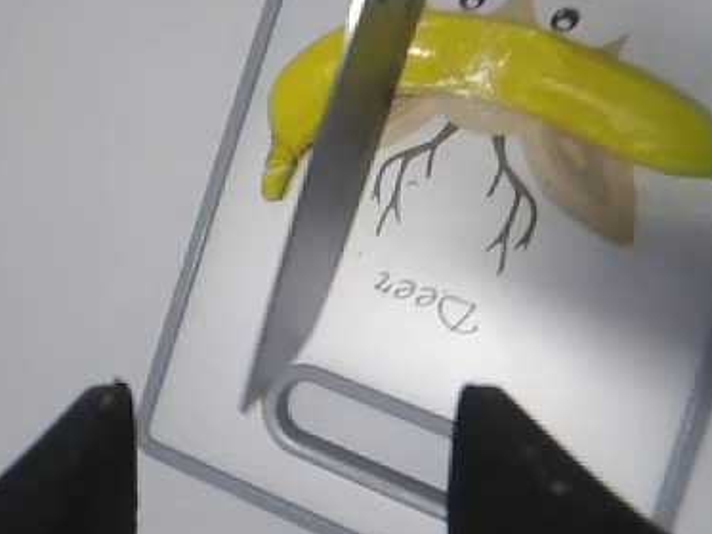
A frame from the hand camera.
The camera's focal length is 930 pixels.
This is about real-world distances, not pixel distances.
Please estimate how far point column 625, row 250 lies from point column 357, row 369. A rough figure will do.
119 mm
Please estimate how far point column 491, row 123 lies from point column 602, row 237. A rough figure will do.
63 mm
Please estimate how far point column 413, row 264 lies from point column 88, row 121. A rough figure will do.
171 mm
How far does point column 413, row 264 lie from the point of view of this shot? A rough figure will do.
397 mm
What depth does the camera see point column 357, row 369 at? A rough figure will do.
406 mm
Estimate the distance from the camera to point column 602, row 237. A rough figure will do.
378 mm
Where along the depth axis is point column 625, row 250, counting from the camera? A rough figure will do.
377 mm
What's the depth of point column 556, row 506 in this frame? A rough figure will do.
91 mm
